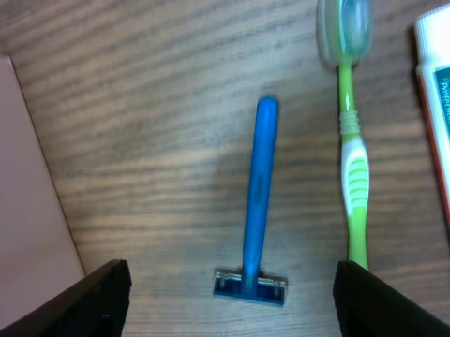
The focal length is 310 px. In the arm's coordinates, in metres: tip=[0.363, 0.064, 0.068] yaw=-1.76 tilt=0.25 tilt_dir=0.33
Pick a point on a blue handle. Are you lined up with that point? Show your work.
Blue handle: pixel (262, 162)
Going straight down, the gripper lands at: (244, 204)
Offset right in the picture ≈ 0.009 m
Offset up in the picture ≈ 0.024 m
Picture right, in the arm's axes = (cos(yaw), sin(yaw)) = (cos(-1.76), sin(-1.76)) = (-0.188, -0.982)
Picture up, in the arm's axes = (-sin(yaw), cos(yaw)) = (0.982, -0.188)
Move = offset right · picture right + offset up · picture up = 0.009 · (-0.188, -0.982) + 0.024 · (0.982, -0.188) = (0.022, -0.013) m
New position = tip + move = (0.363, 0.064) + (0.022, -0.013) = (0.385, 0.051) m
Distance to move = √(0.022² + (-0.013)²) = 0.026 m
Lined up (within 0.02 m)? 0.026 ≥ 0.02, so no
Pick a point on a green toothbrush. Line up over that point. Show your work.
Green toothbrush: pixel (345, 18)
Going straight down, the gripper lands at: (244, 204)
Offset right in the picture ≈ 0.042 m
Offset up in the picture ≈ 0.088 m
Picture right, in the arm's axes = (cos(yaw), sin(yaw)) = (cos(-1.76), sin(-1.76)) = (-0.188, -0.982)
Picture up, in the arm's axes = (-sin(yaw), cos(yaw)) = (0.982, -0.188)
Move = offset right · picture right + offset up · picture up = 0.042 · (-0.188, -0.982) + 0.088 · (0.982, -0.188) = (0.079, -0.058) m
New position = tip + move = (0.363, 0.064) + (0.079, -0.058) = (0.442, 0.006) m
Distance to move = √(0.079² + (-0.058)²) = 0.098 m
Lined up before moving (within 0.02 m)? 0.098 ≥ 0.02, so no
